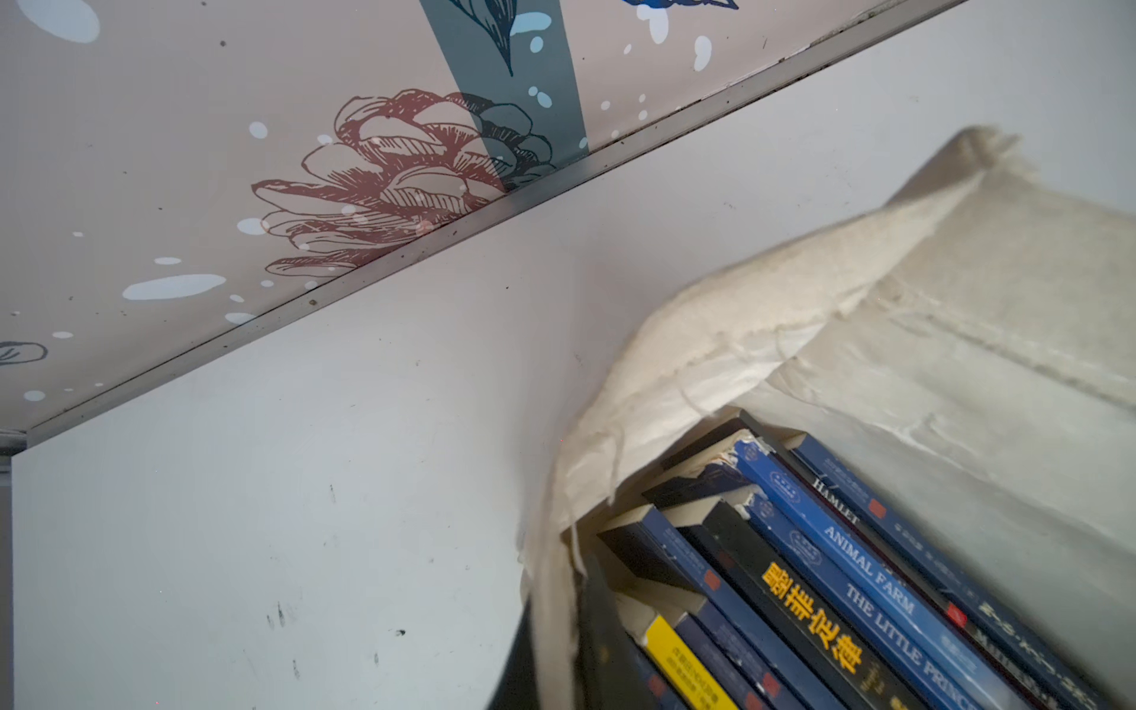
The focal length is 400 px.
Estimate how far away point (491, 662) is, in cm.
27.9
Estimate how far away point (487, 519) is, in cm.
30.1
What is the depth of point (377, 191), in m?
0.332
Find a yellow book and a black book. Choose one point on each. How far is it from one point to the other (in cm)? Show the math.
Yellow book: at (645, 625), depth ≈ 15.4 cm
Black book: at (814, 629), depth ≈ 13.9 cm
Gap across the image ≈ 5.7 cm
Depth gap = 15.4 − 13.9 = 1.5 cm
Total distance = √(gap across the image² + depth gap²) = √(5.7² + 1.5²) = 5.9 cm
